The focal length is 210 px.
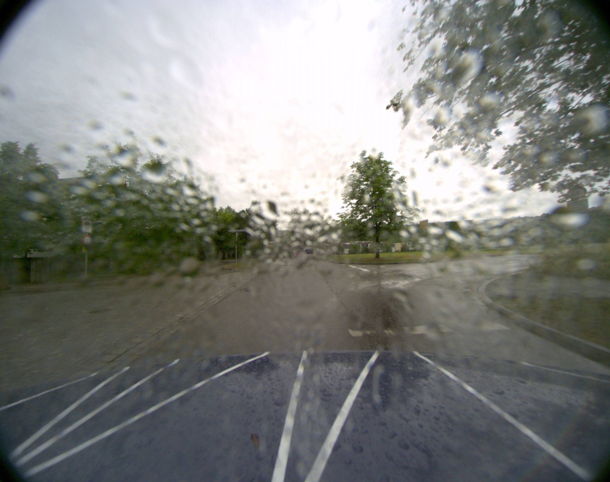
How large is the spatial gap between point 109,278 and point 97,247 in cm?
230

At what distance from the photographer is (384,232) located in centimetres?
1917

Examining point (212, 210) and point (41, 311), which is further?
point (212, 210)

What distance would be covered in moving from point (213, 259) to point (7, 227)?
52.2 feet

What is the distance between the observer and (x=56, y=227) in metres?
14.4

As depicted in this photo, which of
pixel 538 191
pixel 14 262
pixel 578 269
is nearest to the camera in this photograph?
pixel 538 191

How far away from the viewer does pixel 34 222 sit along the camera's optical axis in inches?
588

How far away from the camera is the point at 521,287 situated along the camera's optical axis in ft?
22.6

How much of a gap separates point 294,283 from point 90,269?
14247mm

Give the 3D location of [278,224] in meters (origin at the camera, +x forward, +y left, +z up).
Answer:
(26.61, 3.39, 2.29)

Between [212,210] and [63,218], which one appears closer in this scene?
[63,218]

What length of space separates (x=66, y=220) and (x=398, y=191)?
26003 millimetres

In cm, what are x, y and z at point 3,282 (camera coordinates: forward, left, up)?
(1034, 1462, -190)

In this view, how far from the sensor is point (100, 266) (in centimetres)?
1427

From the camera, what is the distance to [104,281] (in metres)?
13.4

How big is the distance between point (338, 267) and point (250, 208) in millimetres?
14078

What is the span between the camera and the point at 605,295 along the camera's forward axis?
5561 millimetres

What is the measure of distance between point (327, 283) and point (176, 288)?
6.66m

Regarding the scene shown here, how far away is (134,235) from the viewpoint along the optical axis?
18.0 m

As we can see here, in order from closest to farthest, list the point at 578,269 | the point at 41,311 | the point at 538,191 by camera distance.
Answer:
the point at 538,191 → the point at 41,311 → the point at 578,269

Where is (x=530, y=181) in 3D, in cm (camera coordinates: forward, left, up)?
(415, -434, 120)

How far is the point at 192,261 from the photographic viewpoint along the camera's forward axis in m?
22.6

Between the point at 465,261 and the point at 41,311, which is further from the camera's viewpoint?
the point at 465,261
